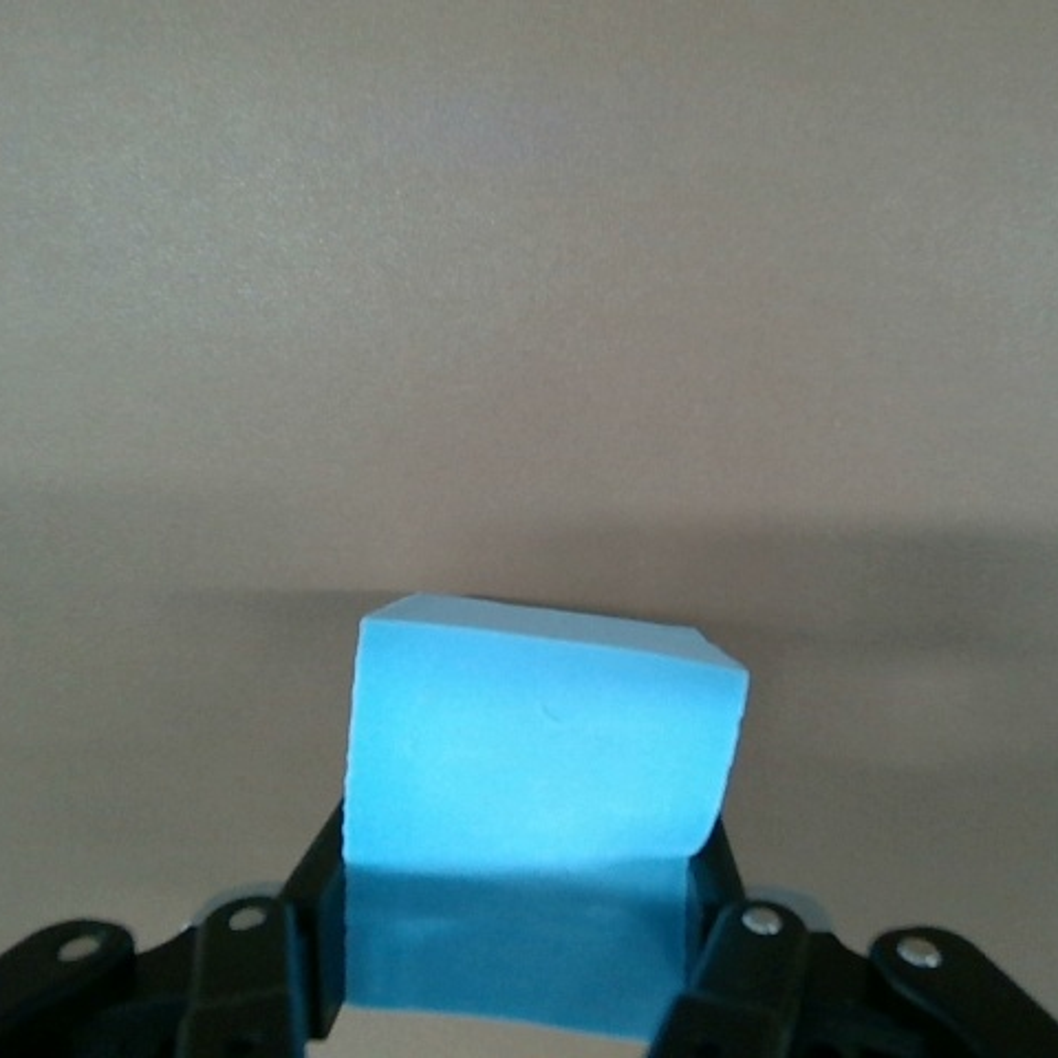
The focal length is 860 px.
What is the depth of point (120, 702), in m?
0.202
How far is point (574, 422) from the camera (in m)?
0.190
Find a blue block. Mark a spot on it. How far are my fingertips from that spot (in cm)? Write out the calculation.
Where the fingertips would meet: pixel (533, 842), depth ≈ 16.4 cm
Blue block: pixel (543, 754), depth ≈ 13.6 cm
Forward = object depth − fingertip depth = 13.6 − 16.4 = -2.8 cm
Right of the fingertips ≈ 0.3 cm
Down from the fingertips ≈ -2.4 cm
Straight-line distance = √(forward² + right² + down²) = √((-2.8)² + 0.3² + (-2.4)²) = 3.7 cm
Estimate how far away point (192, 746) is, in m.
0.204
